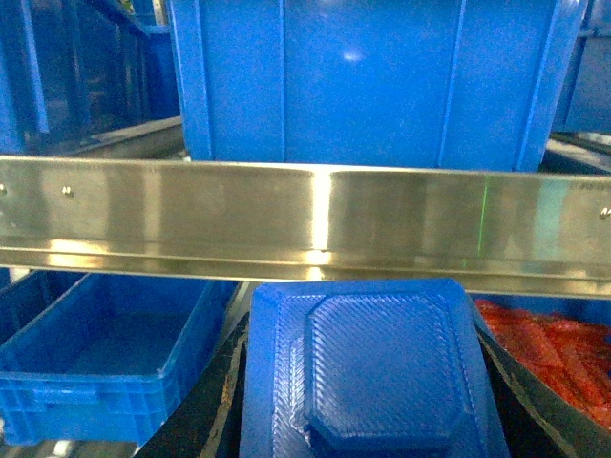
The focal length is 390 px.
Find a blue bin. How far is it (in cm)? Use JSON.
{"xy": [364, 369], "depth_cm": 6.7}
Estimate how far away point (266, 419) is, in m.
0.064
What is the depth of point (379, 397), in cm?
6.5
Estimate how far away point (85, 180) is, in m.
0.302
